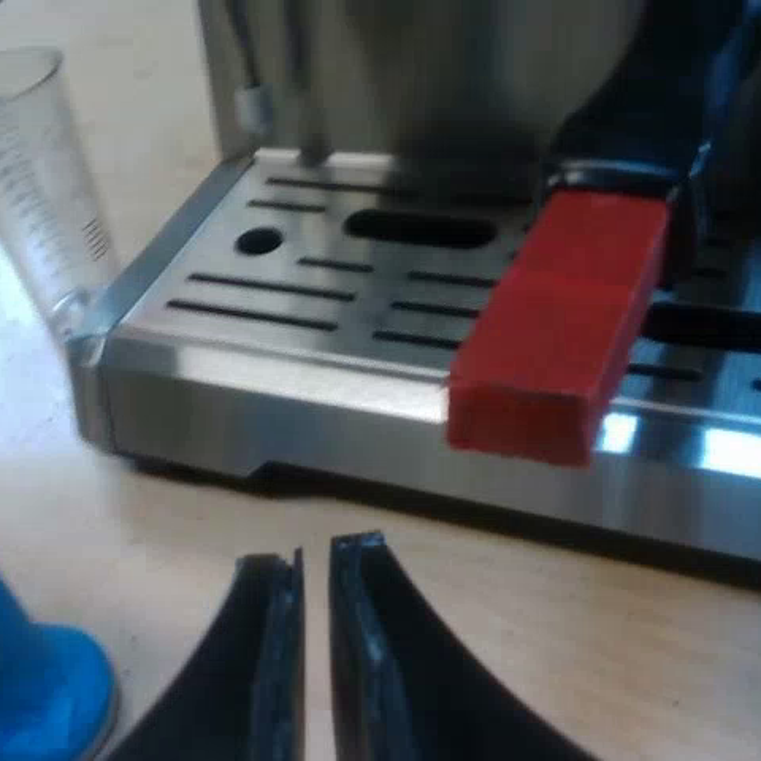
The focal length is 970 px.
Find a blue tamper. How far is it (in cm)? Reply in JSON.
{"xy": [34, 698], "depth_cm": 26.9}
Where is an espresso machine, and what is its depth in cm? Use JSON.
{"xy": [336, 316], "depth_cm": 31.7}
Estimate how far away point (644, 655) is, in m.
0.272
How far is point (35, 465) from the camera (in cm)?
37.8
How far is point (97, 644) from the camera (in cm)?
29.4
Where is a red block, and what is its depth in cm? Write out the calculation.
Position in the image: (541, 365)
Edge pixels: (491, 299), (628, 349)
Apparent size = sqrt((628 - 491)^2 + (349 - 299)^2) = 146 px
Real size ≈ 2.1 cm
Depth = focal length * real size / apparent size = 970 * 2.1 / 146 = 14.0 cm
